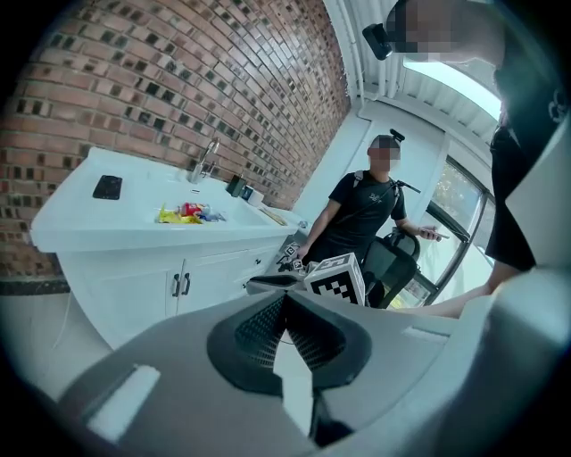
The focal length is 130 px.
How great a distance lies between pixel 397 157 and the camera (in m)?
0.591

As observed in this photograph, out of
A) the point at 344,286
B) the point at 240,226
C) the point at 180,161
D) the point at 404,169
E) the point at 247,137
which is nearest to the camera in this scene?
the point at 344,286

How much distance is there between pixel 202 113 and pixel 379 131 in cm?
194.9

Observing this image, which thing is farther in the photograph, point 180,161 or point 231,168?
point 231,168

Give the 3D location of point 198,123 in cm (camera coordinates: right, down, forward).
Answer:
(-41.8, -50.2, 49.2)

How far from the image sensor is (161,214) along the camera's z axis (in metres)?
0.409

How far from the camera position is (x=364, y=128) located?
1408 mm

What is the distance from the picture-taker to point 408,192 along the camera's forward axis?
1.206 meters

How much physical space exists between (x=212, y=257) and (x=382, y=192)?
932mm

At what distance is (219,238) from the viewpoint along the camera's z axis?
37.0 centimetres

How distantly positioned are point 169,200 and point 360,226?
1002mm

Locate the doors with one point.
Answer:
(143, 290)

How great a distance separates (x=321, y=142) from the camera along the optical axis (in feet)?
4.686

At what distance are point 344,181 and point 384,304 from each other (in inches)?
32.69

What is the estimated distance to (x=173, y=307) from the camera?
409mm

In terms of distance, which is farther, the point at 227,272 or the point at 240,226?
the point at 227,272

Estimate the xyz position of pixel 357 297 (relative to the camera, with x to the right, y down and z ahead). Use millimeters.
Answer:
(94, 92, 152)

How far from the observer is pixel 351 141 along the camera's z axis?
149.4cm
